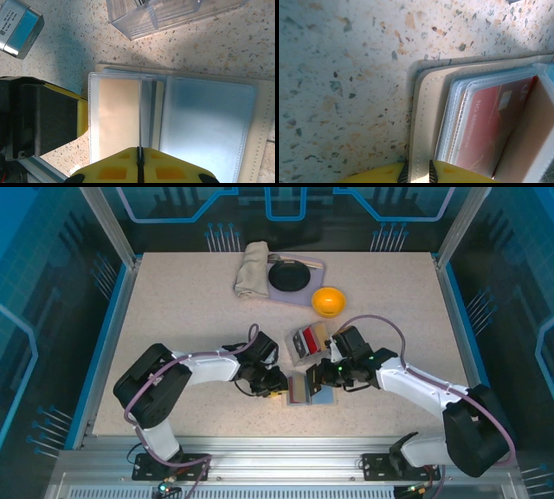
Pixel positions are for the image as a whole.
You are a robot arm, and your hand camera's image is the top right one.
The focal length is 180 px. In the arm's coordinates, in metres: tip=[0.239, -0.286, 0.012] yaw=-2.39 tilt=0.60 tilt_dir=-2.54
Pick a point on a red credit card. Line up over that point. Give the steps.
Red credit card: pixel (490, 126)
Going straight down, the gripper lands at: (417, 169)
Offset right in the picture ≈ 0.039 m
Offset up in the picture ≈ 0.017 m
Picture right, in the arm's axes = (cos(yaw), sin(yaw)) = (cos(-2.39), sin(-2.39)) = (-0.731, -0.683)
Picture up, in the arm's axes = (-sin(yaw), cos(yaw)) = (0.683, -0.731)
Move = offset right × picture right + offset up × picture up = 0.039 × (-0.731, -0.683) + 0.017 × (0.683, -0.731) = (-0.017, -0.039) m
Goal = tip + move = (0.239, -0.286) + (-0.017, -0.039) = (0.222, -0.325) m
Length of the move = √((-0.017)² + (-0.039)²) = 0.043 m
Lined up before moving (within 0.02 m)? 0.043 ≥ 0.02, so no
